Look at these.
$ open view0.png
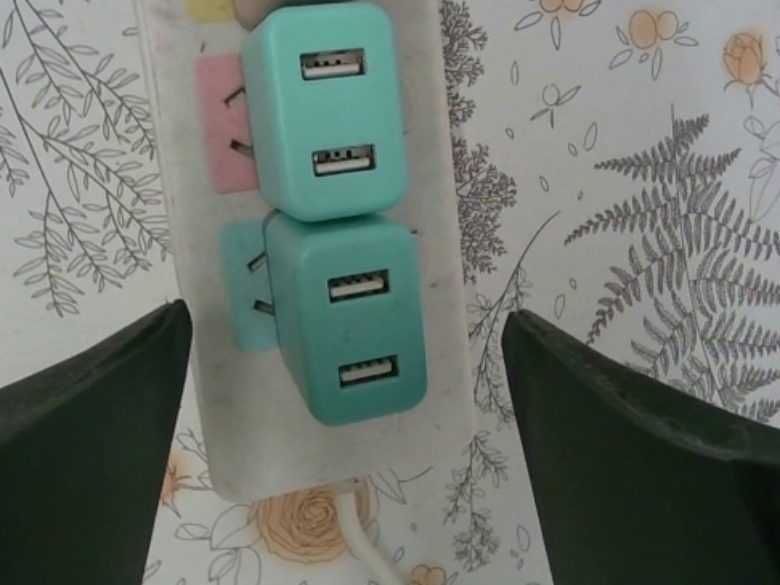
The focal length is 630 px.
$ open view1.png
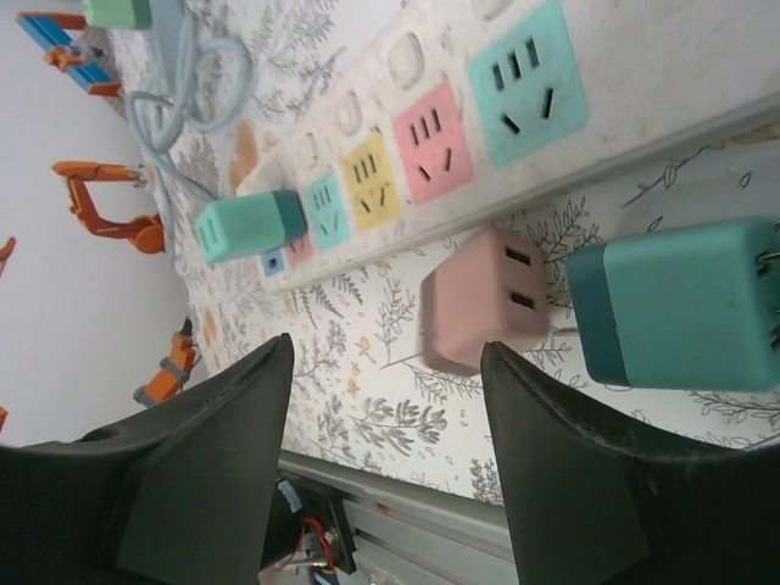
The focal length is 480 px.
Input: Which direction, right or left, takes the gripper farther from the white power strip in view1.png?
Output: Left
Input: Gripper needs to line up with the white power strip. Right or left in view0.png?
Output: Left
